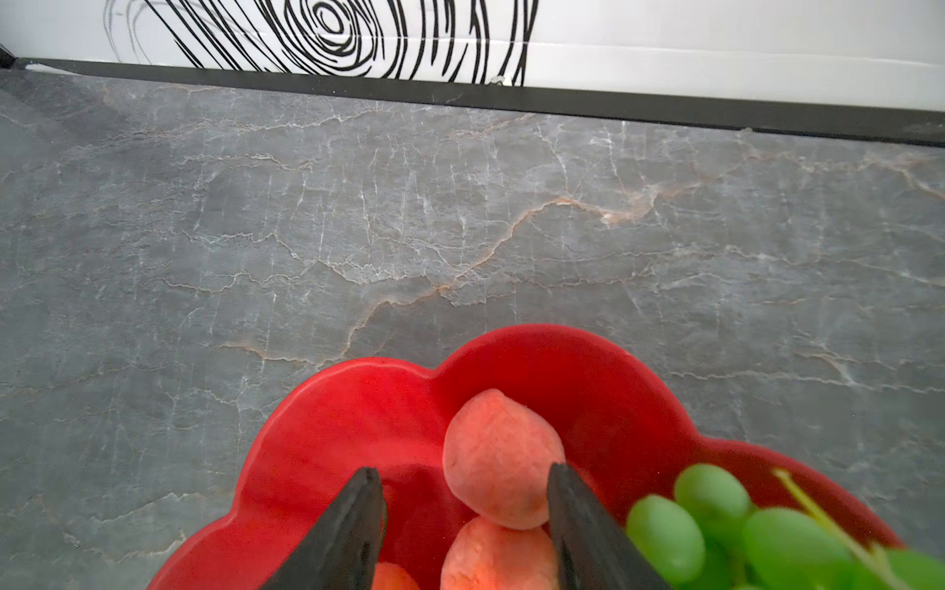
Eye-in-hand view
Should you shift left or right to be lined up with the peach at column 503, row 447?
right
Tell me whether the jaws would still fall short of the red scalloped fruit bowl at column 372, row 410 once pushed 6.6 centimetres along their axis.
no
I need to line up with the red scalloped fruit bowl. How far sideways? Answer in centimeters.
3.8 centimetres to the left
Along the gripper's forward direction, how far do the fingertips have left to the peach at column 503, row 447? Answer in centimeters.
about 1.5 centimetres
